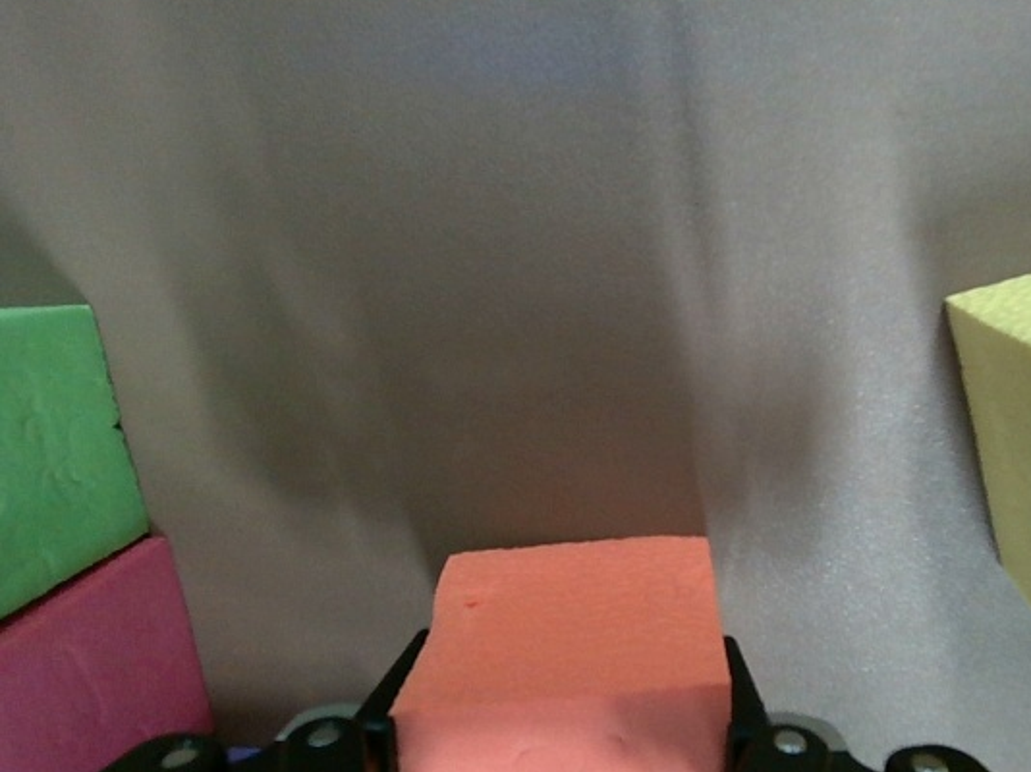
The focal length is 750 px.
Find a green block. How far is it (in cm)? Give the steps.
Location: (58, 454)
Edge pixels: (75, 305), (75, 576)
Size in pixels = 576 − 305 = 271 px
Physical size ≈ 6.1 cm
Depth = focal length × physical size / size in pixels = 750 × 6.1 / 271 = 16.9 cm
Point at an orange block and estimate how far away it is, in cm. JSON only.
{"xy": [572, 686], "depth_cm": 12.4}
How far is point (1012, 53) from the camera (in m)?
0.136
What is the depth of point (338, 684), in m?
0.196
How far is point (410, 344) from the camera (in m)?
0.166
